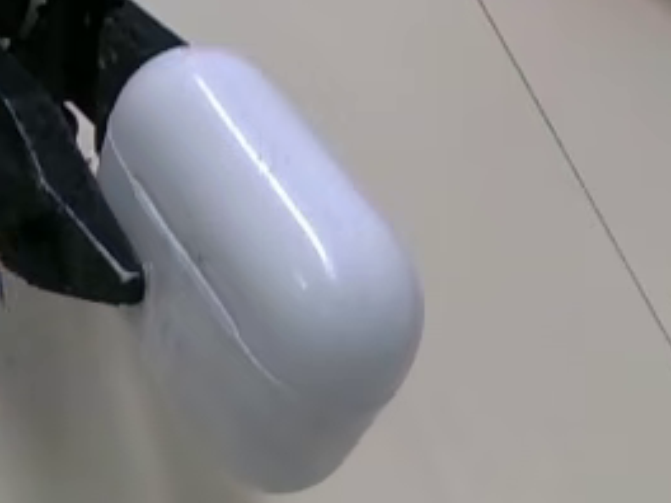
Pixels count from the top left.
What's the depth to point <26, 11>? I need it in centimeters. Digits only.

18.7

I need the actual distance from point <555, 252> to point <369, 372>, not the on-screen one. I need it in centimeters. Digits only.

25.1

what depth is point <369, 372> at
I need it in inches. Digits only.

4.5

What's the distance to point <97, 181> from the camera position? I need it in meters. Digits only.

0.137

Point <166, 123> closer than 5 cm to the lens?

no

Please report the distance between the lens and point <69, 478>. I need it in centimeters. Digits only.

25.2

